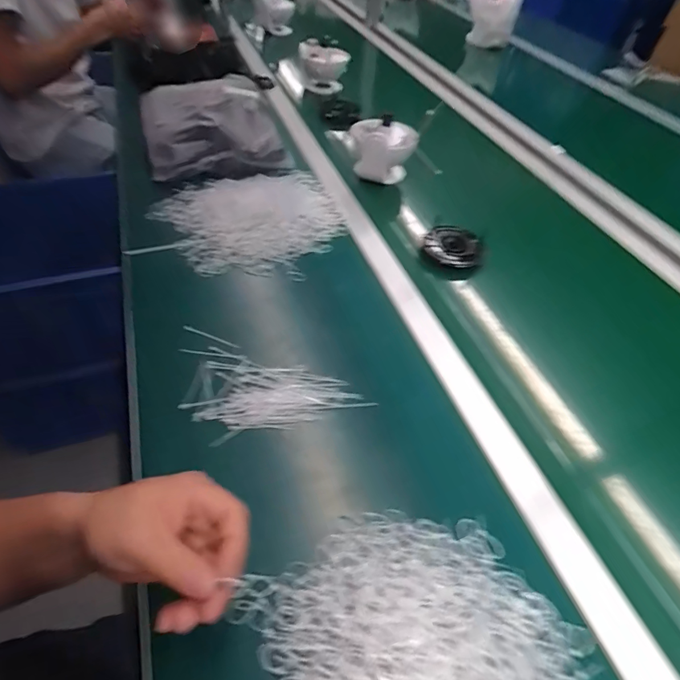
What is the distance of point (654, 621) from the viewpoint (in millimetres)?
402

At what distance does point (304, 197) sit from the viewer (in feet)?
2.483

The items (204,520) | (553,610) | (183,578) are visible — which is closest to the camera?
(183,578)

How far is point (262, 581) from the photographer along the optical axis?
0.366 m

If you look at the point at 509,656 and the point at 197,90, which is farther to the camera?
the point at 197,90

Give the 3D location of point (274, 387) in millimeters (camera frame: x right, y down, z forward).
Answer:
(-76, 55, 498)

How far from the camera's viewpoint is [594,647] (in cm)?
34.7

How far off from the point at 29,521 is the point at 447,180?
0.802 m

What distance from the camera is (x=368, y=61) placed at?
5.106 ft

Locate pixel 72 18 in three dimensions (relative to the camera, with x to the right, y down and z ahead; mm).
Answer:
(-577, -692, 925)

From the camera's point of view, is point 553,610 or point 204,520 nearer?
point 204,520

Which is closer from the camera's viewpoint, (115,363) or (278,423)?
(278,423)

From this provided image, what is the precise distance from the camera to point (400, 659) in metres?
0.314

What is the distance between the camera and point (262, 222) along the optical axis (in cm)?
69.4

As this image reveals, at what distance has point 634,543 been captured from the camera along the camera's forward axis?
417 millimetres

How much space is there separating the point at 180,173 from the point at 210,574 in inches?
27.43

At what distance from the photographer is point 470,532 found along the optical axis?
402 mm

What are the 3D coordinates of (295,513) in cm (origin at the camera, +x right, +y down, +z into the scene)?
(-4.2, 16.5, 40.9)

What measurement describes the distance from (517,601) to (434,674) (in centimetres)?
9.8

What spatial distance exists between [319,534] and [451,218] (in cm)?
68.6

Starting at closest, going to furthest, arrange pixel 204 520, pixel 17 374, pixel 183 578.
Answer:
pixel 183 578
pixel 204 520
pixel 17 374

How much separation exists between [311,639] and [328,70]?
1162 millimetres

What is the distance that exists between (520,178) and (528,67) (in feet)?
3.116
